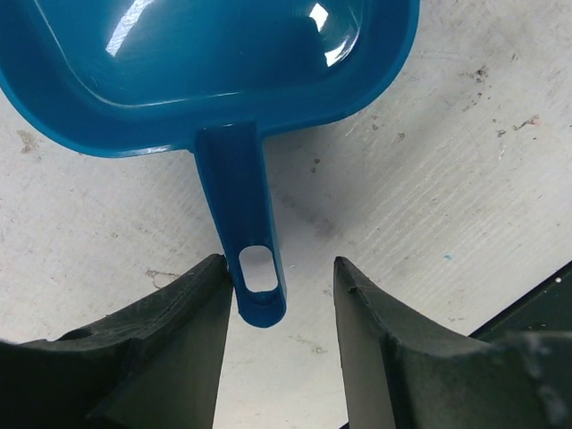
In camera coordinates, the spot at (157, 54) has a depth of 12.3 cm.
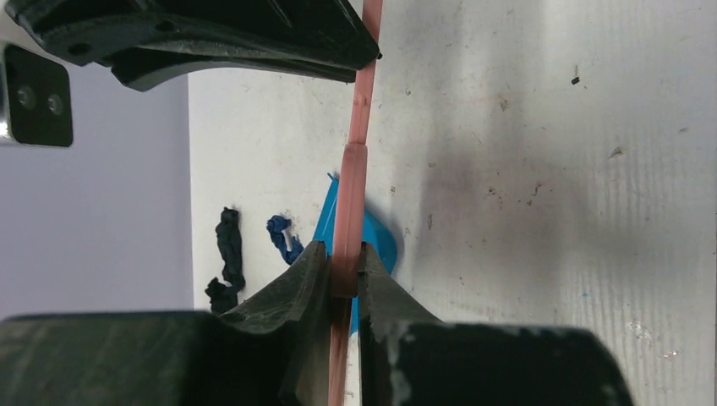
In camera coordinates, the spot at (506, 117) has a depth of 22.9 cm.
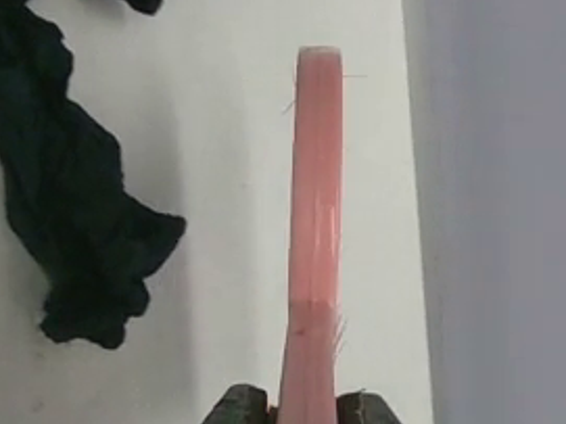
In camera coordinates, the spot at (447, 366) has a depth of 47.1 cm.
